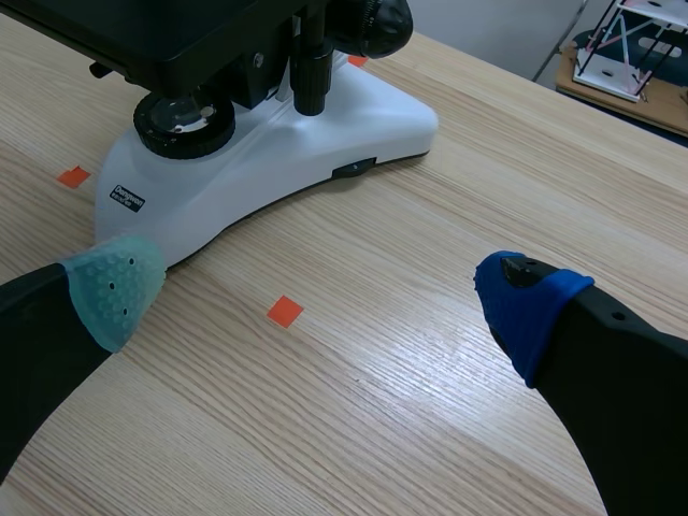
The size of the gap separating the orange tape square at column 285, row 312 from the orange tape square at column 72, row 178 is 0.20 m.
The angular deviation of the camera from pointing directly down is 31 degrees.
